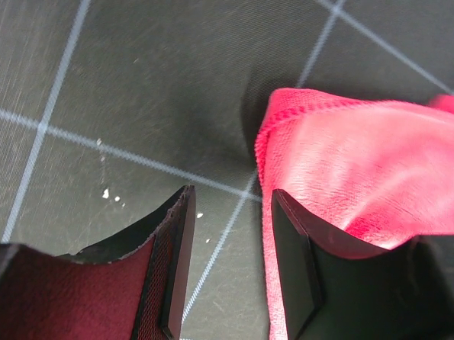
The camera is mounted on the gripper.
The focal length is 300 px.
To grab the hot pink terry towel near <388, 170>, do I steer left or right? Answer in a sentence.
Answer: Measured against the claw, the hot pink terry towel near <388, 170> lies right.
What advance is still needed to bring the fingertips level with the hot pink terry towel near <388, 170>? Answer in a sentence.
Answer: Looking down the gripper's axis, the fingertips are behind the hot pink terry towel near <388, 170> by 2.3cm.
